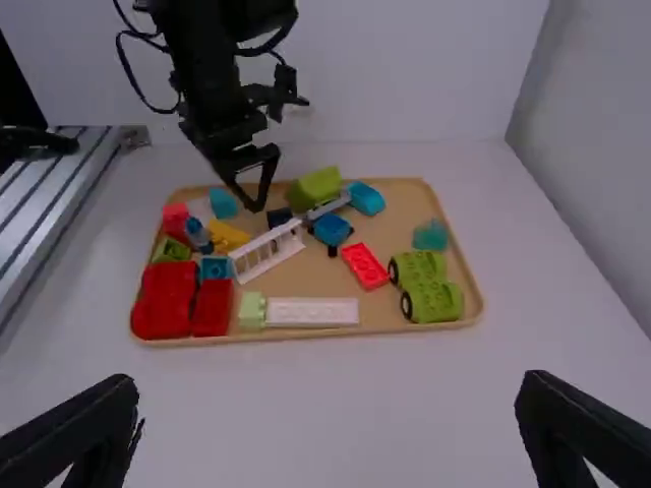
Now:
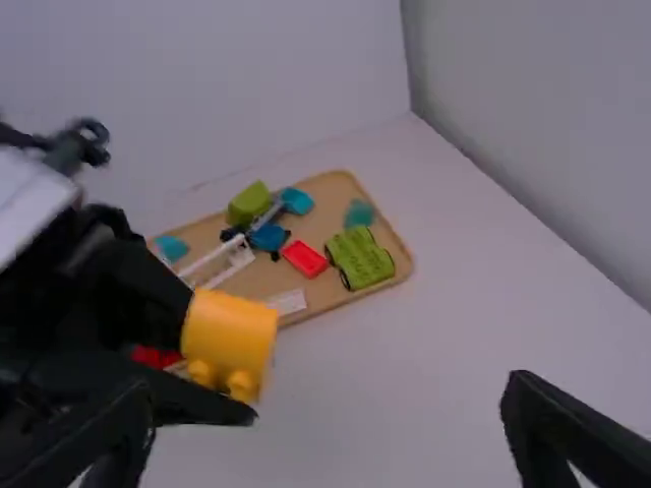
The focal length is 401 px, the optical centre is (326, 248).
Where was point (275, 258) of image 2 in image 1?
[331, 254]
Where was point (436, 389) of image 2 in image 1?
[486, 466]
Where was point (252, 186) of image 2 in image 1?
[326, 171]
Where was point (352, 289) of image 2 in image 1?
[413, 319]
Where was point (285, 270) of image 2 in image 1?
[340, 272]
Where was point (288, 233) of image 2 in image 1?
[351, 230]
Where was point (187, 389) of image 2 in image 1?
moved
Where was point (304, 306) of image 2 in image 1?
[355, 320]
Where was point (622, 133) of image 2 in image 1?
out of view
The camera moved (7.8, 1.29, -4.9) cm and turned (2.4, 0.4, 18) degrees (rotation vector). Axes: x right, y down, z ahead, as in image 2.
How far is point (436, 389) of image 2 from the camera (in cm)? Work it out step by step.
In image 1: (486, 466)
Lens distortion: small
With the camera's turn undone = (486, 466) rotated by (-2.4, -0.4, -18) degrees = (549, 426)
Shift in x = 549 - 436 = 113 px
Pixels from centre = 549 - 326 = 223 px
Depth = (focal length × move right - pixels from centre × move ahead) / shift = (401 × 7.8 - 223 × (-4.9)) / 113 = (3127.8 - (-1092.7)) / 113 = 4220.5 / 113 = 37.3 cm
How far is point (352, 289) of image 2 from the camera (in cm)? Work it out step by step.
In image 1: (413, 319)
Lens distortion: small
With the camera's turn undone = (413, 319) rotated by (-2.4, -0.4, -18) degrees = (431, 306)
Shift in x = 431 - 352 = 79 px
Pixels from centre = 431 - 326 = 105 px
Depth = (focal length × move right - pixels from centre × move ahead) / shift = (401 × 7.8 - 105 × (-4.9)) / 79 = (3127.8 - (-514.5)) / 79 = 3642.3 / 79 = 46.1 cm
